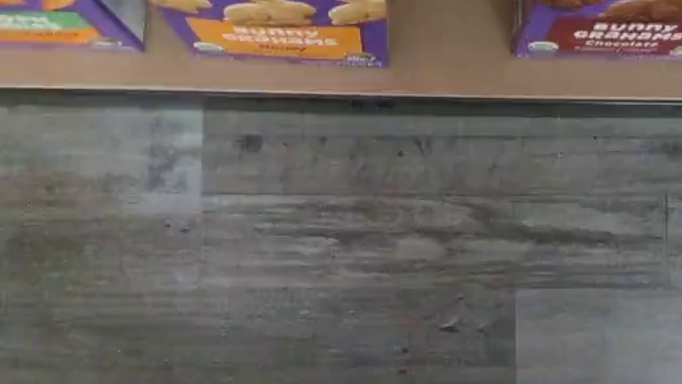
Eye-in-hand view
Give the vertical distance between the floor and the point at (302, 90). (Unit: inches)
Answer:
Approx. 2.6 in
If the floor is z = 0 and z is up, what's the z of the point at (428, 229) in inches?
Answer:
Approx. 0.0 in
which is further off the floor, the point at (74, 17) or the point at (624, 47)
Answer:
The point at (74, 17)
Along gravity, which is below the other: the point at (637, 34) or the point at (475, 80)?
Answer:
The point at (475, 80)
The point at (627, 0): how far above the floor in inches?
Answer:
Approx. 7.1 in
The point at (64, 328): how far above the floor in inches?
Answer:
Approx. 0.0 in
